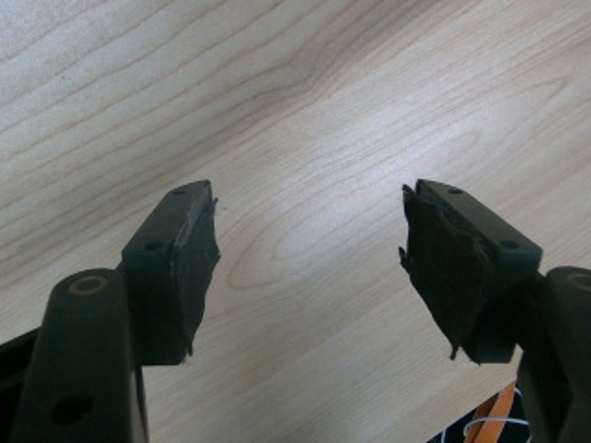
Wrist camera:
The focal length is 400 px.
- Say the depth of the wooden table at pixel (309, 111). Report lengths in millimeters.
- ~159 millimeters
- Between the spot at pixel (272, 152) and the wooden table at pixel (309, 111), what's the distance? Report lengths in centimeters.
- ~2.2 centimeters
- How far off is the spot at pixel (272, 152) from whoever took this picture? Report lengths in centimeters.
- ~15.9 centimeters
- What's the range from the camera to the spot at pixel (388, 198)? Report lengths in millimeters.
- ~174 millimeters
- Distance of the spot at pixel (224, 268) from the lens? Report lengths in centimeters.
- ~16.4 centimeters
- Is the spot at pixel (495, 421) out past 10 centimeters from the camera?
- Yes
